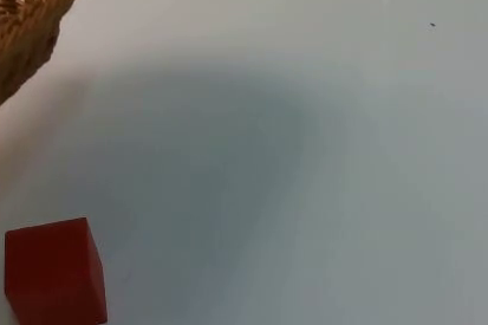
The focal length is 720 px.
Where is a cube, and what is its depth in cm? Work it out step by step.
Pixel: (57, 275)
Endpoints: (3, 288), (102, 268)
Size in pixels = √((102 − 3)² + (288 − 268)²) = 101 px
Real size ≈ 5.9 cm
Depth = focal length × real size ÷ size in pixels = 720 × 5.9 ÷ 101 = 42.1 cm
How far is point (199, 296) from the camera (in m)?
0.467
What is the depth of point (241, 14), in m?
0.680
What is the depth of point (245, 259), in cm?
48.7
